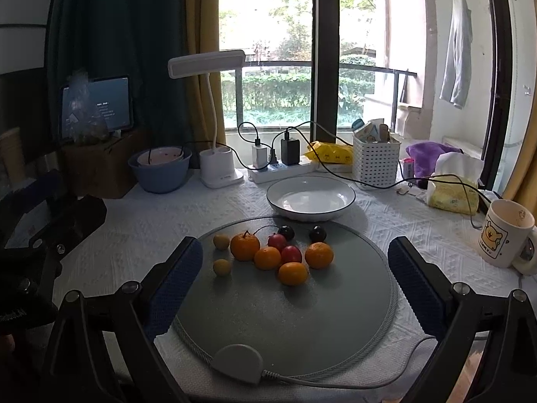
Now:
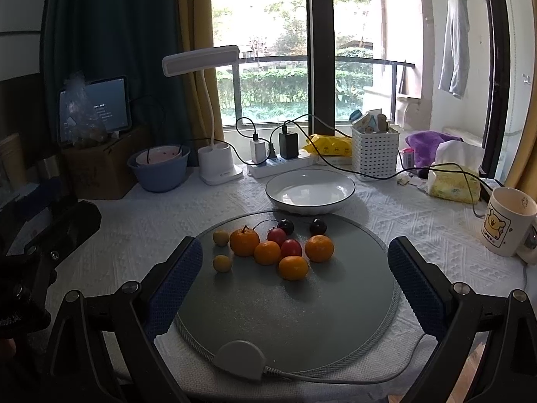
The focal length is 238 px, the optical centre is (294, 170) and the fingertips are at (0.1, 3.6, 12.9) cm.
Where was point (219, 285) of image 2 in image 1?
[218, 289]
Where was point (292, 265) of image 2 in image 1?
[291, 271]
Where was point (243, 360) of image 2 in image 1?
[240, 363]
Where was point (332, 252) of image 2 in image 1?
[331, 259]
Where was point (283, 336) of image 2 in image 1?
[281, 341]
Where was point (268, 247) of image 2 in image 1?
[269, 252]
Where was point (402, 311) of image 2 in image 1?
[399, 318]
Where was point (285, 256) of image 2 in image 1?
[285, 262]
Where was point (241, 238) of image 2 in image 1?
[242, 243]
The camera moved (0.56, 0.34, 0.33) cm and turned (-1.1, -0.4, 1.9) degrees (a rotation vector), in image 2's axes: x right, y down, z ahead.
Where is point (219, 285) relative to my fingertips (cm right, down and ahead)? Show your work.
In image 1: (218, 289)
Lens distortion: too large to triangulate
Estimated depth ≈ 27.1 cm
Right of the camera ≈ -9.7 cm
Down from the camera ≈ 14.9 cm
Offset = (right, down, depth) − fingertips = (-9.7, 14.9, 27.1) − (0.1, 3.6, 12.9) = (-9.8, 11.3, 14.2) cm
If I closed now, would that point be between the fingertips? no
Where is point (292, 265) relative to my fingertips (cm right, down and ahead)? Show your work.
In image 1: (291, 271)
Lens distortion: small
Without the rotation = (291, 271) rotated by (1.1, 0.4, -1.9) degrees = (296, 266)
Shift in x = 296 − 292 = 4 px, too small to triangulate
Estimated depth ≈ 27.5 cm
Right of the camera ≈ -0.2 cm
Down from the camera ≈ 11.7 cm
Offset = (right, down, depth) − fingertips = (-0.2, 11.7, 27.5) − (0.1, 3.6, 12.9) = (-0.3, 8.1, 14.6) cm
If I closed now, would that point be between the fingertips? no
